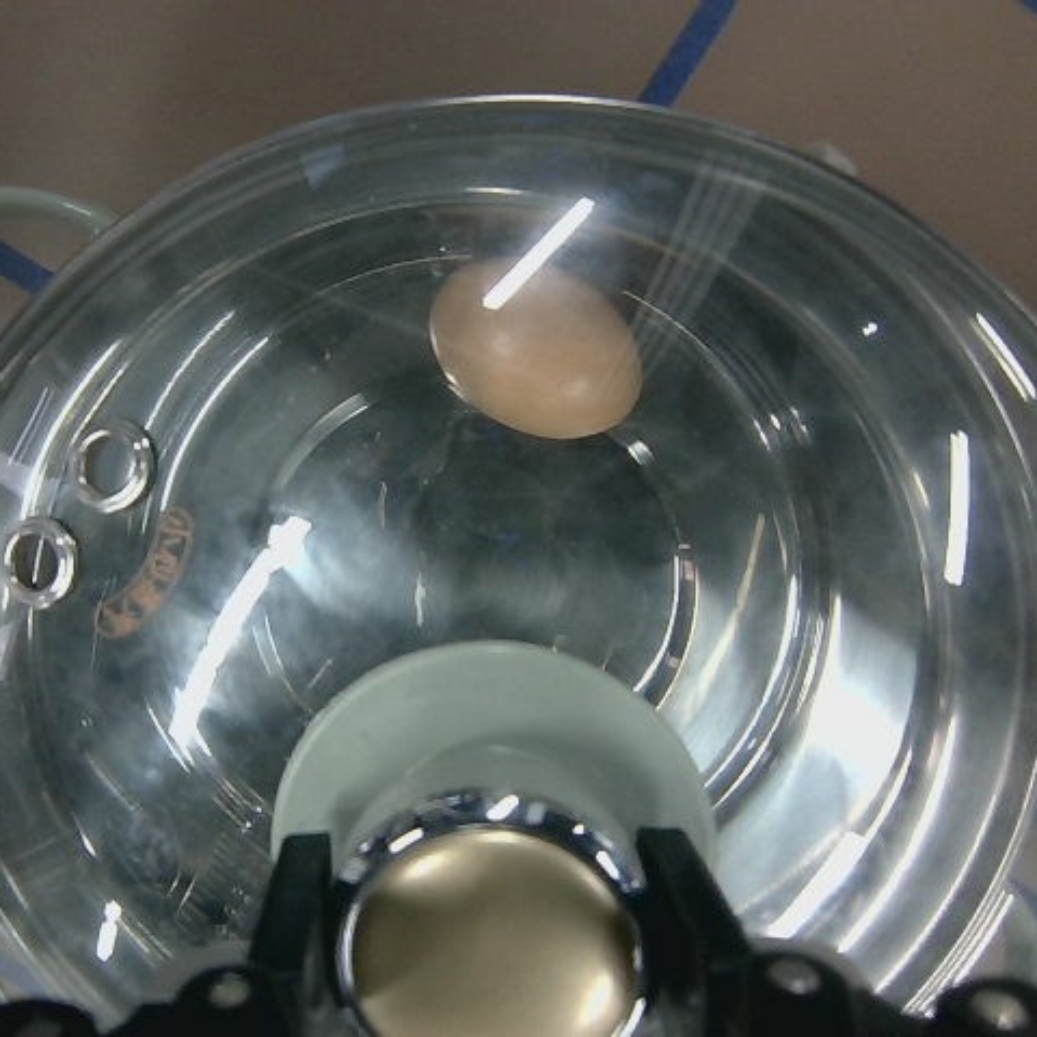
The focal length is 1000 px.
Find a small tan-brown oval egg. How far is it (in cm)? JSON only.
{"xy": [536, 344], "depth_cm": 21.6}
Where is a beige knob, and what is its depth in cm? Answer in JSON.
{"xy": [489, 951], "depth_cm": 13.0}
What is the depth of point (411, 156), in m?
0.183
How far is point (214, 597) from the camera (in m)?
0.220
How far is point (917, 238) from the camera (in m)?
0.176
